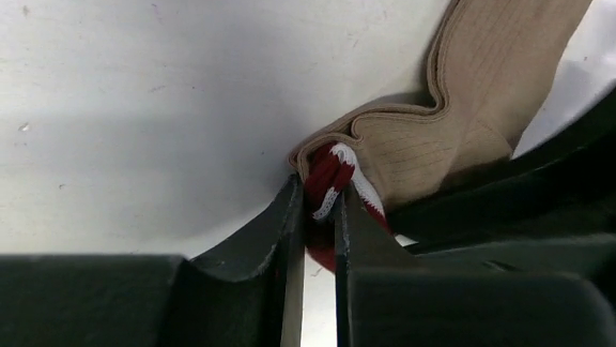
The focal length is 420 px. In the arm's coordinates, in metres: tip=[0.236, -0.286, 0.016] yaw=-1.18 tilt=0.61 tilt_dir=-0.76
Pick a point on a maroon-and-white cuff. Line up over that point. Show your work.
Maroon-and-white cuff: at (340, 180)
Where the gripper would land: (311, 171)
Gap right in the picture ≈ 0.001 m
Gap up in the picture ≈ 0.010 m, after correcting for the viewing angle (in raw pixels, the point is below the landing spot)
Picture right, in the arm's axes = (cos(yaw), sin(yaw)) = (cos(-1.18), sin(-1.18)) = (0.381, -0.925)
Picture up, in the arm's axes = (-sin(yaw), cos(yaw)) = (0.925, 0.381)
Move = gap right × picture right + gap up × picture up = 0.001 × (0.381, -0.925) + 0.010 × (0.925, 0.381) = (0.010, 0.003) m
New position = tip + move = (0.236, -0.286) + (0.010, 0.003) = (0.246, -0.283) m
Length of the move = √(0.010² + 0.003²) = 0.010 m
Lined up already (within 0.02 m)? 0.010 < 0.02, so yes
